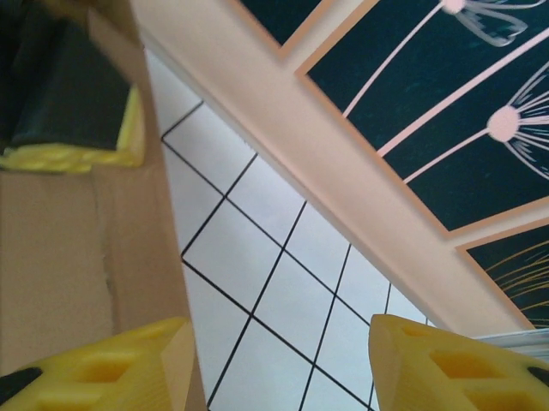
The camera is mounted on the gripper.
Between the spot at (x=333, y=157) and the spot at (x=308, y=26), the one lying at greater depth is the spot at (x=333, y=157).
Between the spot at (x=63, y=136) and the spot at (x=491, y=336), the one lying at greater depth is the spot at (x=491, y=336).
Between the spot at (x=531, y=329) and the spot at (x=473, y=169), the one lying at greater depth is the spot at (x=531, y=329).
The Euclidean distance from the spot at (x=333, y=157) to the spot at (x=63, y=136) measures 39cm.
The spot at (x=358, y=118) is at a depth of 43cm.
